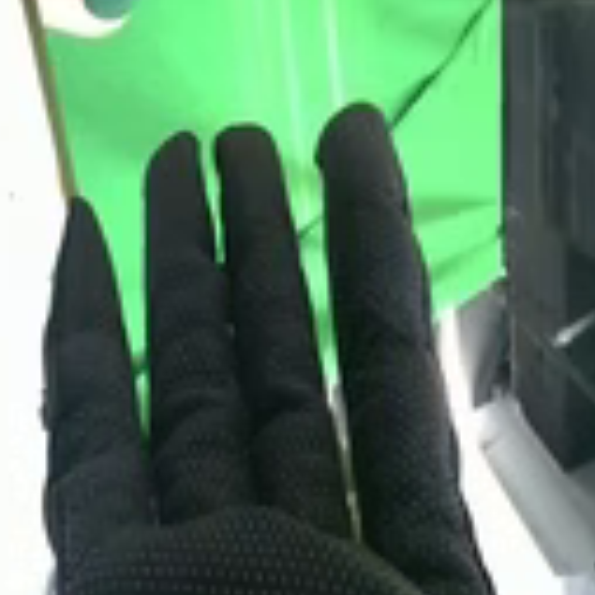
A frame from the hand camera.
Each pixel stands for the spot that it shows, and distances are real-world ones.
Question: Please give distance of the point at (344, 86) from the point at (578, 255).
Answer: 1.7m

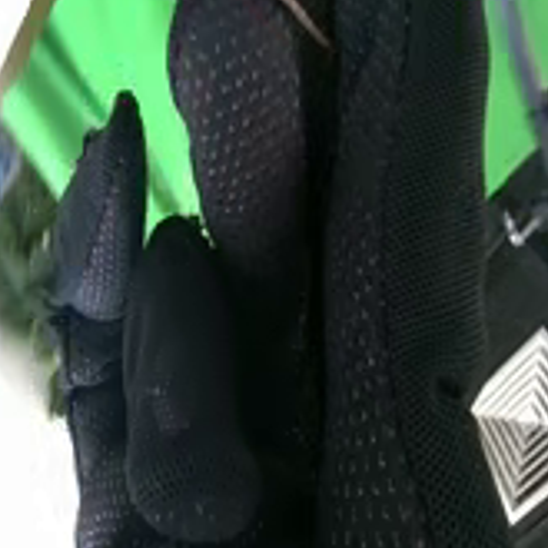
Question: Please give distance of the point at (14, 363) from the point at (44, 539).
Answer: 0.6m

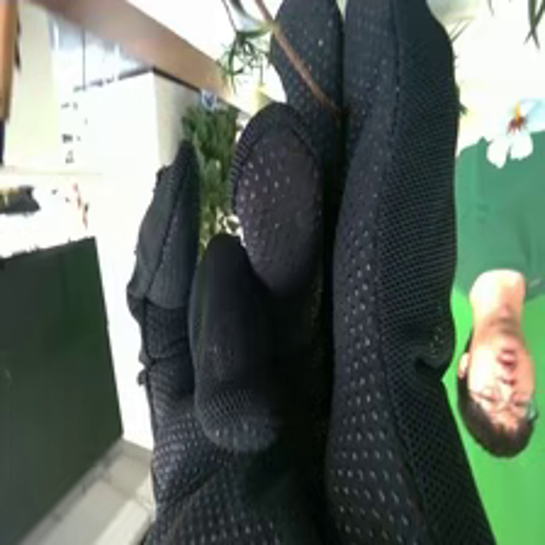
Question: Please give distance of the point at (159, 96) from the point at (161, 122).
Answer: 0.1m

